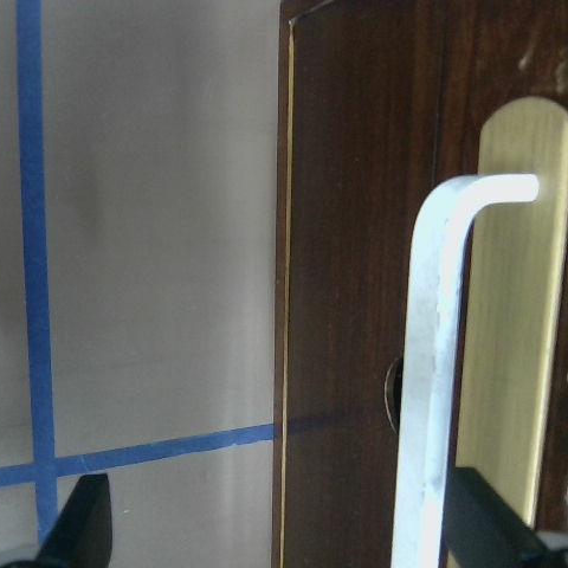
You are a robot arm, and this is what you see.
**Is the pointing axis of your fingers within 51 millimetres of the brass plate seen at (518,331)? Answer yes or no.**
No

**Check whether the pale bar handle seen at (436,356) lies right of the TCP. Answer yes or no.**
Yes

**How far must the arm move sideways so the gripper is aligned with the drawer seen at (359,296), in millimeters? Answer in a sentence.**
That's 42 millimetres to the right.

